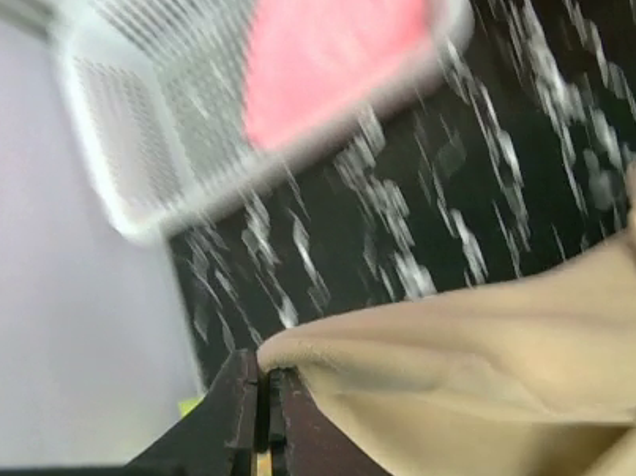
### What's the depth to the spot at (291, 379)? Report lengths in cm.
About 11.8 centimeters.

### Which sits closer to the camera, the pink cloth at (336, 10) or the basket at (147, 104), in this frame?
The closer one is the pink cloth.

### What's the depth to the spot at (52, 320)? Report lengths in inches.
About 20.4 inches.

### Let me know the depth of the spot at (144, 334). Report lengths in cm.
61.5 centimeters.

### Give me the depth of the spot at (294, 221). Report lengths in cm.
Its depth is about 59.2 centimeters.

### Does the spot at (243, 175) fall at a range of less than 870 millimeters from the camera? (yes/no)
Yes.

